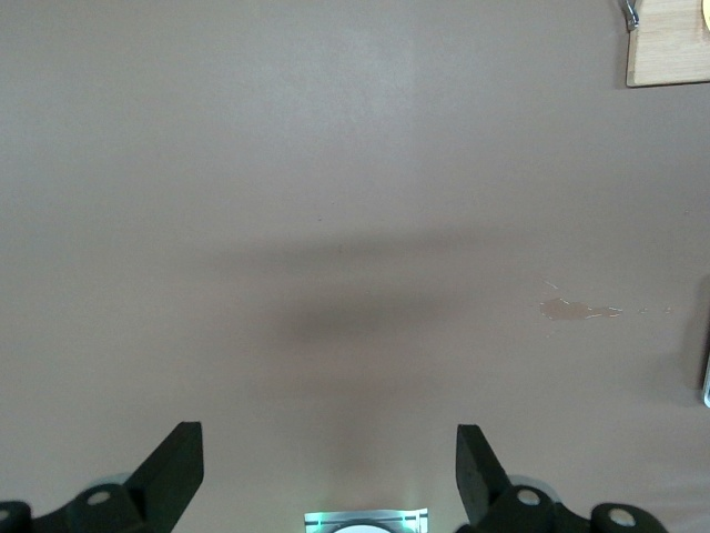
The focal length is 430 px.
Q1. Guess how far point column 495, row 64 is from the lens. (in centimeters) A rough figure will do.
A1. 50 centimeters

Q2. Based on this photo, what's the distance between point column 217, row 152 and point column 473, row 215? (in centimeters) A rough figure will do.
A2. 33 centimeters

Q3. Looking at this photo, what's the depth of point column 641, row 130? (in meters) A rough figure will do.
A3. 0.52 meters

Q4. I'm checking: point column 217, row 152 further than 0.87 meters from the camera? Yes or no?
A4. no

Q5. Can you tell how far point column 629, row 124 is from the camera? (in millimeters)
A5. 516 millimeters

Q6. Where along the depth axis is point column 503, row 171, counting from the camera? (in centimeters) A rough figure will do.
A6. 53 centimeters

